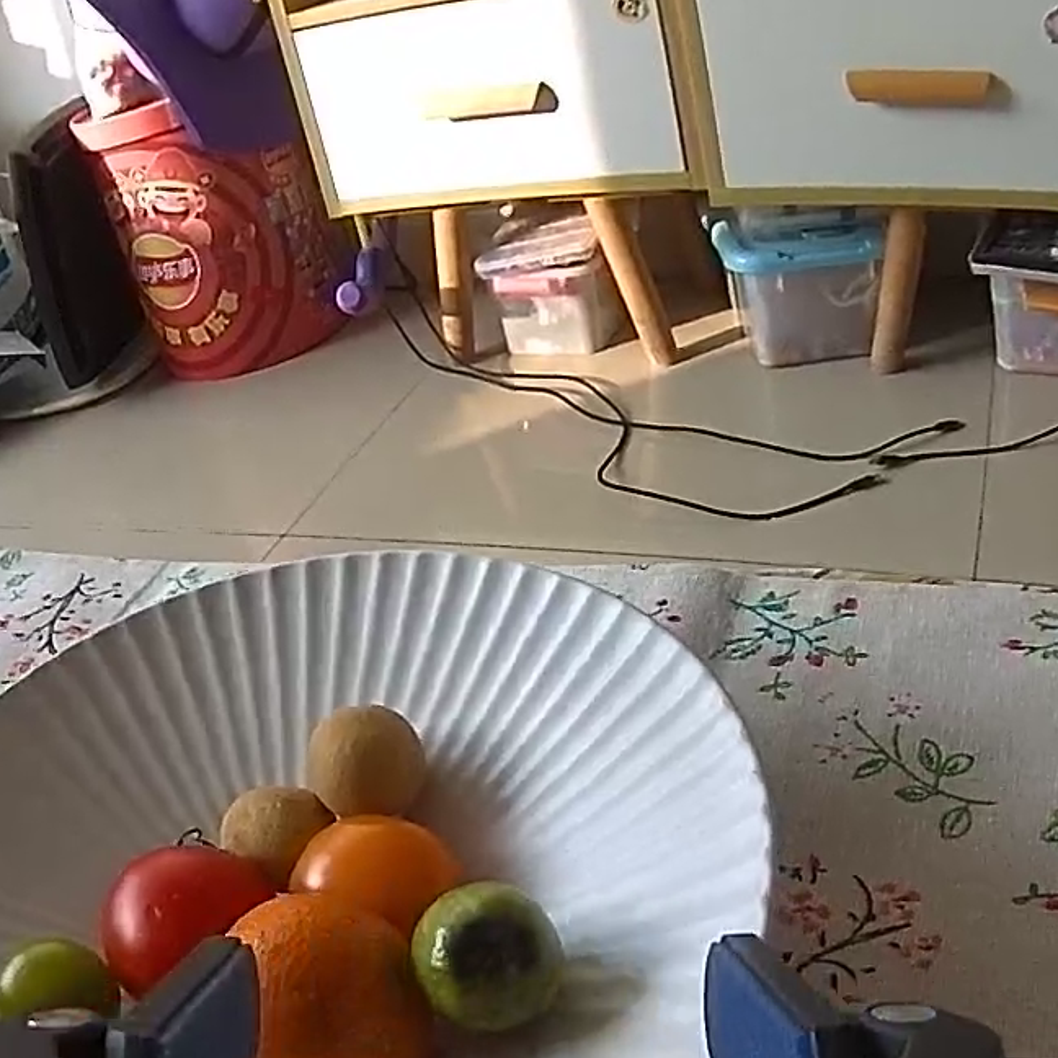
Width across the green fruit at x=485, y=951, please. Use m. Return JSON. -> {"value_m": 0.025}
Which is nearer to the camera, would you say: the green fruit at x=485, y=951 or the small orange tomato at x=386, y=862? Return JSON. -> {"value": "green fruit"}
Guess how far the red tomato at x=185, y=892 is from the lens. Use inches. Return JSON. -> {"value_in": 9.3}
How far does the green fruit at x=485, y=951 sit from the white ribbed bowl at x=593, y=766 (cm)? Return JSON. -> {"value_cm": 6.2}
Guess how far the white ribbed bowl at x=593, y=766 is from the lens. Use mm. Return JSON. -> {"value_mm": 256}
